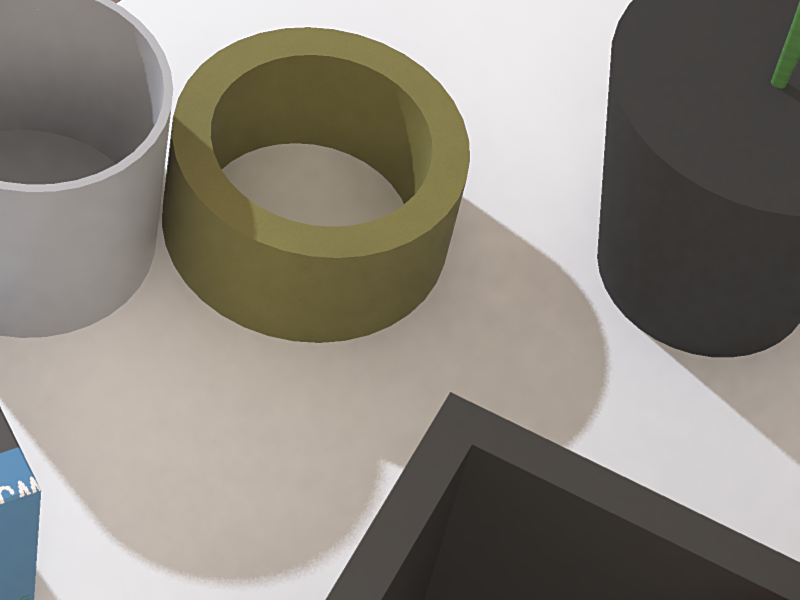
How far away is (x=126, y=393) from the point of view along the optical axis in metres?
0.858

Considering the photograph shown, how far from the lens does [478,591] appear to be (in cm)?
77.1

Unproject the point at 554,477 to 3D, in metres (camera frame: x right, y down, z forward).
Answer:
(0.043, 0.049, 0.717)

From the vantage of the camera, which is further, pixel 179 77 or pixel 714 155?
pixel 179 77

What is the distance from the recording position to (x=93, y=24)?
34.03 inches

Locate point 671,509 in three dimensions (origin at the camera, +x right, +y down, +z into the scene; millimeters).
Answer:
(76, 58, 716)

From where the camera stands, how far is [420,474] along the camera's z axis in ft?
2.332

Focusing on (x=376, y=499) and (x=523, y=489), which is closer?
(x=523, y=489)

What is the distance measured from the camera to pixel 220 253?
859 mm

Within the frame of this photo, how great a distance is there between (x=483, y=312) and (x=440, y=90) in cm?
7.9

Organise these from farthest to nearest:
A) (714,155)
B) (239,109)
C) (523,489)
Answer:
1. (239,109)
2. (714,155)
3. (523,489)

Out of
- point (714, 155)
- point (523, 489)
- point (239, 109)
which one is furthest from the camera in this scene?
point (239, 109)

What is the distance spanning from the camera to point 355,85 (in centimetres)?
90.5

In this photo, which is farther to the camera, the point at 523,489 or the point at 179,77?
the point at 179,77

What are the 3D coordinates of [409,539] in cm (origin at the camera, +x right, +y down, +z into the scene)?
(0.3, 6.5, 69.8)

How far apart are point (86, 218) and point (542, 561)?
0.191 m

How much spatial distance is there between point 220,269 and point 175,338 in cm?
3.0

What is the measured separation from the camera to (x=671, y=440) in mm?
879

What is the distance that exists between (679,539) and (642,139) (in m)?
0.163

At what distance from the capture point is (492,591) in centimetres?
76.8

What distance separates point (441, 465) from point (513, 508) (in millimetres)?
31

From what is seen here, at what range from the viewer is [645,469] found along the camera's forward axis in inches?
34.25

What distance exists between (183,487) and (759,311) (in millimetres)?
204
